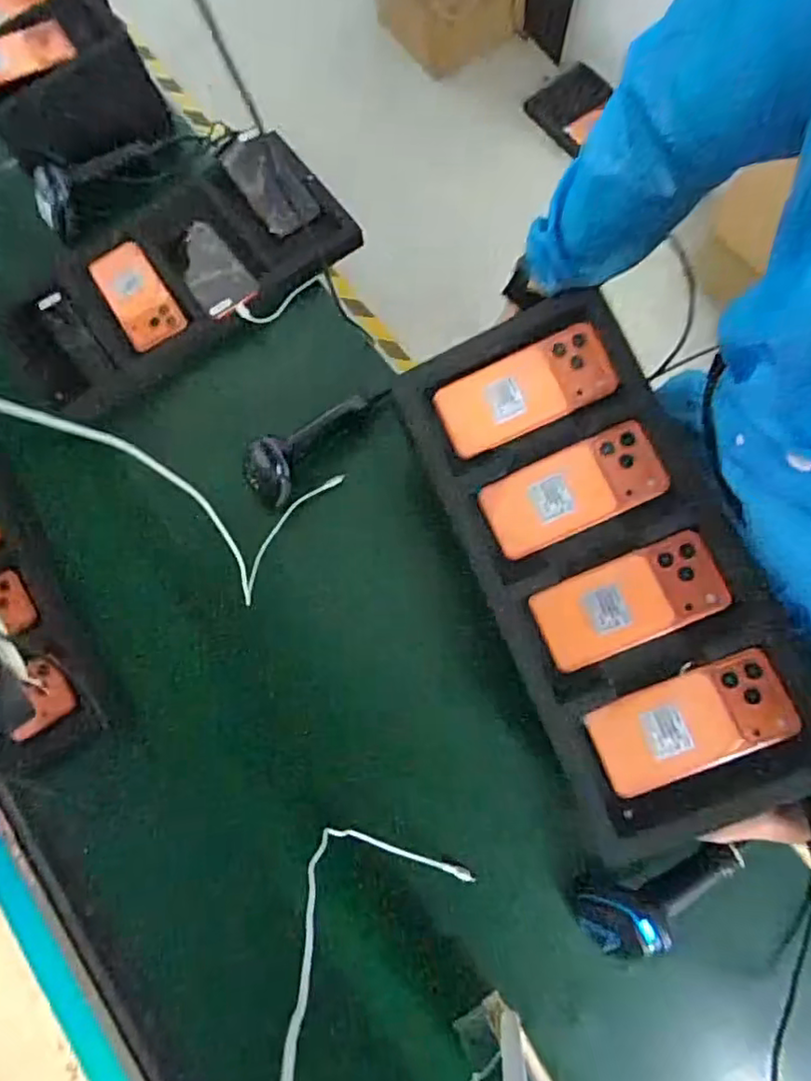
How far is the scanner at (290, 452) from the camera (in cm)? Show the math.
Opposite edges: (385, 389), (270, 509)
Actual size parallel to the image plane ≈ 20.3 cm
Size in pixels = sqrt((385 - 270)^2 + (509 - 389)^2) = 166 px
Focal length ≈ 610 px
Depth = focal length * actual size / size in pixels = 610 * 20.3 / 166 = 74.6 cm
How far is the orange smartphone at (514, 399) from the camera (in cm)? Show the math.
Opposite edges: (445, 431), (607, 353)
Actual size parallel to the image plane ≈ 17.5 cm
Size in pixels = sqrt((607 - 445)^2 + (431 - 353)^2) = 180 px
Depth = focal length * actual size / size in pixels = 610 * 17.5 / 180 = 59.3 cm
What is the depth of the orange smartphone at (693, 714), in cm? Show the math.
Opposite edges: (599, 759), (784, 688)
Actual size parallel to the image plane ≈ 17.0 cm
Size in pixels = sqrt((784 - 599)^2 + (759 - 688)^2) = 198 px
Depth = focal length * actual size / size in pixels = 610 * 17.0 / 198 = 52.4 cm
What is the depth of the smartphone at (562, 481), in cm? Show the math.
Opposite edges: (490, 530), (655, 452)
Actual size parallel to the image plane ≈ 17.1 cm
Size in pixels = sqrt((655 - 490)^2 + (530 - 452)^2) = 183 px
Depth = focal length * actual size / size in pixels = 610 * 17.1 / 183 = 57.0 cm
